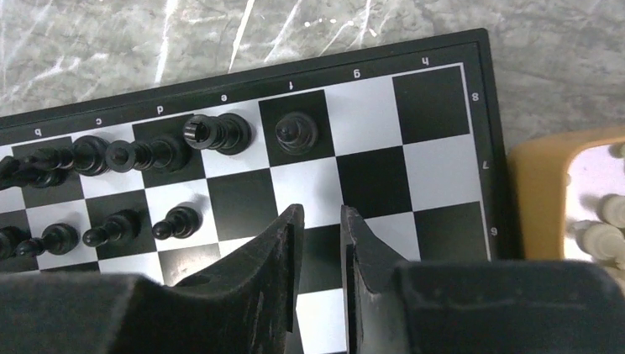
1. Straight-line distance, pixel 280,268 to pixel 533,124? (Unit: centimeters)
15.2 cm
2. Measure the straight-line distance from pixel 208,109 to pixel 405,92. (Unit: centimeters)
9.3 cm
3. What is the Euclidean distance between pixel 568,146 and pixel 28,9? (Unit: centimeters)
26.8 cm
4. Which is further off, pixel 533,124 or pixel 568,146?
pixel 533,124
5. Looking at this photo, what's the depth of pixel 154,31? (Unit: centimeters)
19.2 cm
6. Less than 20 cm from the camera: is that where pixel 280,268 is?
yes
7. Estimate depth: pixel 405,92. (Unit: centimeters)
16.5 cm
